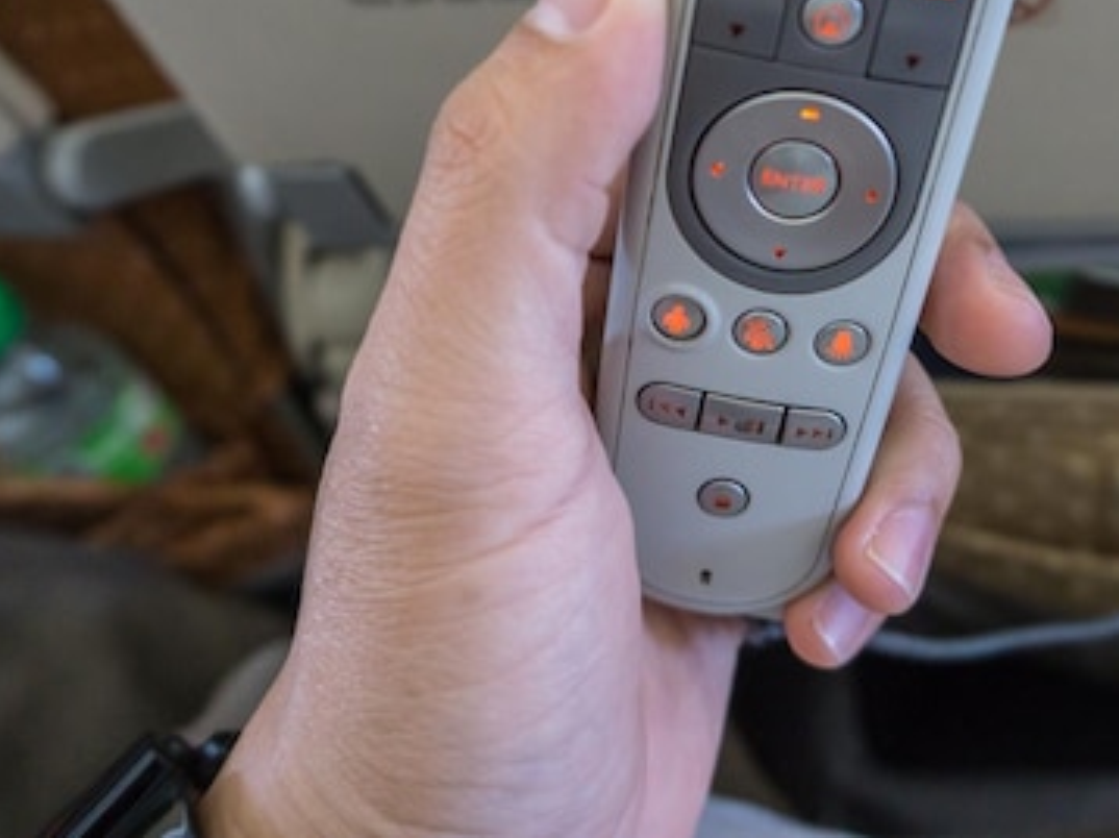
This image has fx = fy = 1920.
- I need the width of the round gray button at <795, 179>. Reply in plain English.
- To grasp the round gray button at <795, 179>, the gripper must open about 1.0 inches.
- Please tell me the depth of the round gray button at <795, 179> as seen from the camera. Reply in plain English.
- Seen from the camera, the round gray button at <795, 179> lies at a depth of 9.8 inches.
